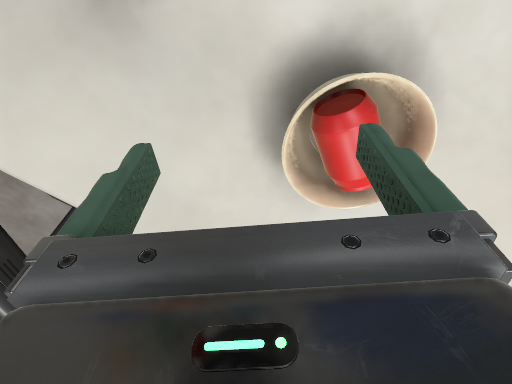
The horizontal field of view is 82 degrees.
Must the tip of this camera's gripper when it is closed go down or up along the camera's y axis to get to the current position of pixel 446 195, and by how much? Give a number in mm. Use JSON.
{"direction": "down", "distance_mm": 25}

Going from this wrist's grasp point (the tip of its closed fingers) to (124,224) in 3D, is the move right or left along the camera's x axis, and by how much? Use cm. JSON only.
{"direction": "left", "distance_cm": 5.5}

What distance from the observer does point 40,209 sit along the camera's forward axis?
136.6 cm

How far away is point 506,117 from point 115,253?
340 millimetres

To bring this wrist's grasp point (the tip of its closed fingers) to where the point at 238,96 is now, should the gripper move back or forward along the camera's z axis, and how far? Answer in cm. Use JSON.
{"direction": "forward", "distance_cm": 9.5}

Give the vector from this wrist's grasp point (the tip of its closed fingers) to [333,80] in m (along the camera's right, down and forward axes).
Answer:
(0.057, -0.058, 0.052)

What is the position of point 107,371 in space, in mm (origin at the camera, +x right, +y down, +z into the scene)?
(-26, 31, 51)

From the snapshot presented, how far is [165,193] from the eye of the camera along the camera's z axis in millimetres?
319

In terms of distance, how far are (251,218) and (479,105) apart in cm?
24.4

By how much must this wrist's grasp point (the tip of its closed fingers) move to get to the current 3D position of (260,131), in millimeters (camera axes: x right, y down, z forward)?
(5, -34, 115)

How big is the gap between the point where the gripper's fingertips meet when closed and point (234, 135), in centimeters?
12.2

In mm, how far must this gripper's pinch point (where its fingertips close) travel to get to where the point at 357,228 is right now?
97

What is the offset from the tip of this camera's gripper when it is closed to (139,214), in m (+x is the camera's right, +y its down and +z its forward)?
(-0.054, 0.034, -0.024)

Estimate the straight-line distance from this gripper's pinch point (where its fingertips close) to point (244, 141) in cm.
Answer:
12.4

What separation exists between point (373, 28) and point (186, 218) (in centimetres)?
25.8

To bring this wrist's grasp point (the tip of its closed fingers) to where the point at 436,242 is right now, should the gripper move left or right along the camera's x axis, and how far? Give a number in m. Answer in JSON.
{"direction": "right", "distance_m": 0.043}

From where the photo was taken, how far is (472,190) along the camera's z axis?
0.32m

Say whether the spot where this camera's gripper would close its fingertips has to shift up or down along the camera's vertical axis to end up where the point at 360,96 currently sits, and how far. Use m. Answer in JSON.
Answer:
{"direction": "up", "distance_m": 0.050}

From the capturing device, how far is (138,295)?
0.07 m

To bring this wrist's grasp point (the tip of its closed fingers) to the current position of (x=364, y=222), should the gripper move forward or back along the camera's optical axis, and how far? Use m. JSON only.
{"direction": "back", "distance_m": 0.086}
